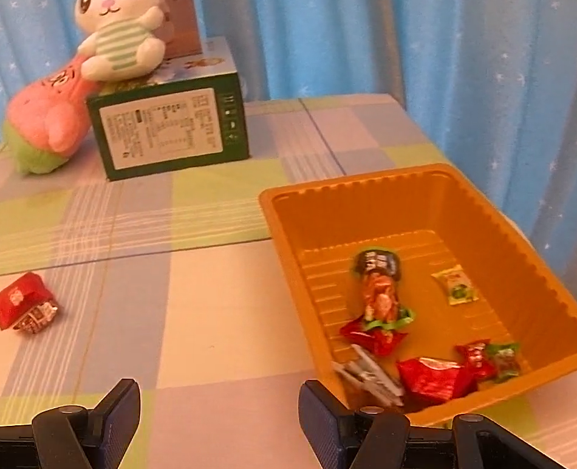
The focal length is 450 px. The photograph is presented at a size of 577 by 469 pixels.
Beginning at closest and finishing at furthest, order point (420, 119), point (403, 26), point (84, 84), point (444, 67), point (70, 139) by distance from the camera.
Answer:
point (70, 139), point (84, 84), point (403, 26), point (444, 67), point (420, 119)

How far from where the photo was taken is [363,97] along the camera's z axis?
79.8 cm

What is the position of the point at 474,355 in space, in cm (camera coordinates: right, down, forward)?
(14.6, 8.9, 32.5)

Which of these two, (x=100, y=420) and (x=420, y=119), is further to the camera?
(x=420, y=119)

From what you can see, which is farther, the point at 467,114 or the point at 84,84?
the point at 467,114

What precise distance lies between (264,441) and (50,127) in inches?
20.61

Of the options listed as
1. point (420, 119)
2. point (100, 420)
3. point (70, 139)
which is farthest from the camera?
point (420, 119)

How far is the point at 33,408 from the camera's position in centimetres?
31.4

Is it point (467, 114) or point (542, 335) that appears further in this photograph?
point (467, 114)

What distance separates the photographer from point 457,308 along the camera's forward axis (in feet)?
1.28

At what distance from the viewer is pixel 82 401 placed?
32.3 cm

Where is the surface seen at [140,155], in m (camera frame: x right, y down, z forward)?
(-0.195, -0.109, 0.584)

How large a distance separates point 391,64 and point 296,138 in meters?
0.26

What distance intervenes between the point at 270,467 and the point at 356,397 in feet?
0.27

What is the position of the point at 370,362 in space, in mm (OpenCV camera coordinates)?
(49, 73, 255)

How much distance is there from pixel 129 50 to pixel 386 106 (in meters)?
0.44

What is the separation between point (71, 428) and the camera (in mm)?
77

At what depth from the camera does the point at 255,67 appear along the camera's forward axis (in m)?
0.81

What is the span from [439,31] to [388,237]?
0.54m

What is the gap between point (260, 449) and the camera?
29.2 centimetres

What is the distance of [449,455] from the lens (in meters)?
0.08

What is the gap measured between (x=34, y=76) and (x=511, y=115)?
1.02 m

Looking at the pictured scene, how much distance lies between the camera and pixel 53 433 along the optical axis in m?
0.07
